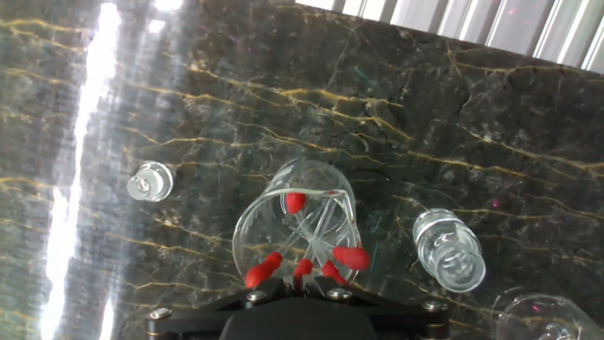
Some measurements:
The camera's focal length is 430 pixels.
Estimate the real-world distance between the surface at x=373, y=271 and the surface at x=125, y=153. 25.2 centimetres
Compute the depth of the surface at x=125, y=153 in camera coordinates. 39.3 centimetres
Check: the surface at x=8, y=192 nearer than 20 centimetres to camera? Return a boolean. False
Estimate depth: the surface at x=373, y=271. 39.2 centimetres
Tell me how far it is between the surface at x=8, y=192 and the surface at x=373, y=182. 34.8 centimetres
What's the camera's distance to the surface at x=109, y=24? 37.0 centimetres
